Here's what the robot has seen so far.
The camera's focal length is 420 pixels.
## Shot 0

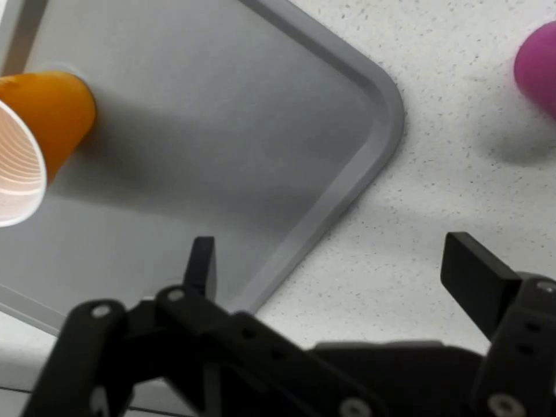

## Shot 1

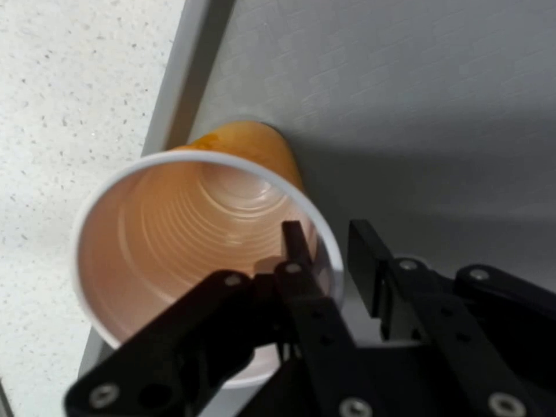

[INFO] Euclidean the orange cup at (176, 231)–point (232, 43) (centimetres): 10.2
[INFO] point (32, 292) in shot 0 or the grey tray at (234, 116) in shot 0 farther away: point (32, 292) in shot 0
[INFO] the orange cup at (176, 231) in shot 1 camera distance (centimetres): 20.8
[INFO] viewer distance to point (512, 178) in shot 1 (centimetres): 24.5
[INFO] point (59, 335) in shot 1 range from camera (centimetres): 31.2
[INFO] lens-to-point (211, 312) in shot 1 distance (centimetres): 10.4
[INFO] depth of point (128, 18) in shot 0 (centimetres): 31.0
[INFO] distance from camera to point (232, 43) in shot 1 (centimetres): 21.9
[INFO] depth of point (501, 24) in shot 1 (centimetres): 21.3
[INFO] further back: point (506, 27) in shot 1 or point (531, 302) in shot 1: point (506, 27) in shot 1
